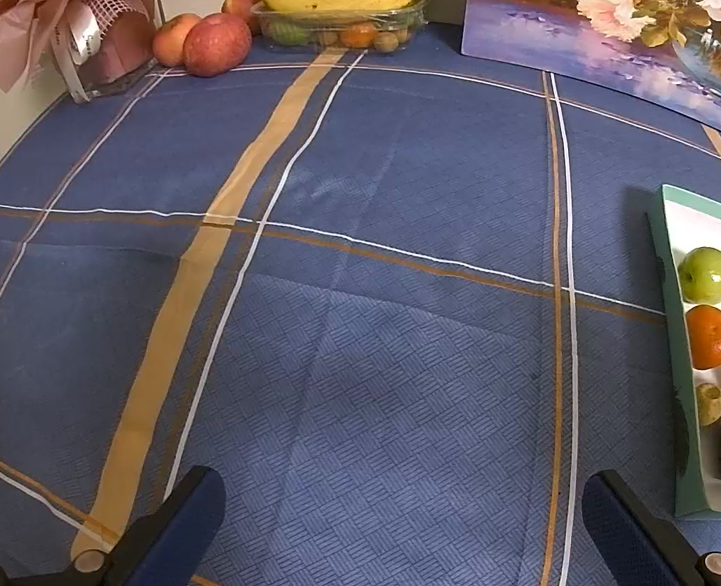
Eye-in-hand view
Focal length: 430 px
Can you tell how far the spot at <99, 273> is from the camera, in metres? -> 0.269 m
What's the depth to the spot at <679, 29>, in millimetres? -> 297 mm
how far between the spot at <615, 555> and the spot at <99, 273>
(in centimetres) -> 32.5 cm
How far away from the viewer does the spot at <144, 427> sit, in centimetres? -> 20.7 cm
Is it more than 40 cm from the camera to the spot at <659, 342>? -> no
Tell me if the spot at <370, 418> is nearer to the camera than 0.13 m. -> no
